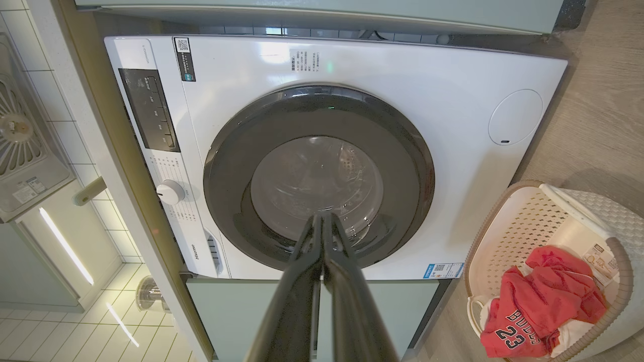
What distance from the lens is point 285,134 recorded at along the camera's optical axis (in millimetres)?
450

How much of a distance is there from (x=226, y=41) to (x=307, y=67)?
13.5 centimetres

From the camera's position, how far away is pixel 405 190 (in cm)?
53.8

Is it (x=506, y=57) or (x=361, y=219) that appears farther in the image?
(x=361, y=219)

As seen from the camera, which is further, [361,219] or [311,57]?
[361,219]

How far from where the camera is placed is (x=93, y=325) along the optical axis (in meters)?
1.035

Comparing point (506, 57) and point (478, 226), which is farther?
point (478, 226)

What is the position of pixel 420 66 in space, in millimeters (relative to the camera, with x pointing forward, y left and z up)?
(429, -174, 200)

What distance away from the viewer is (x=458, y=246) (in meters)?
0.693

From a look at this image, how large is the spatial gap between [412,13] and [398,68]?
0.084m

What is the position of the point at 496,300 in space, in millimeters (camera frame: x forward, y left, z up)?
(424, -308, -211)

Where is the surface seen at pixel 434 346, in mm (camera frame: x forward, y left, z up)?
(1024, -477, -700)

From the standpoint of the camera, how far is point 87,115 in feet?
1.389

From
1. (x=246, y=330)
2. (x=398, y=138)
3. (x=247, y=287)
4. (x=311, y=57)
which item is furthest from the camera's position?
(x=246, y=330)

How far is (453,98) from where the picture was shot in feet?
1.517

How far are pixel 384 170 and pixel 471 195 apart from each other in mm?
249

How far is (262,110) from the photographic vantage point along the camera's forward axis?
409 mm

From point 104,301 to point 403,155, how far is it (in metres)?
1.423

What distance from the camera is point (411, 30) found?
1.396ft

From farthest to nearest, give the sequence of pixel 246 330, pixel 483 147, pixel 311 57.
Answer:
pixel 246 330
pixel 483 147
pixel 311 57

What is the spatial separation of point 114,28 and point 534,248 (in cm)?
91.3

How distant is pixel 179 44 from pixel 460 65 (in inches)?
18.75

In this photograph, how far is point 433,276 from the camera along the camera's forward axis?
2.524ft
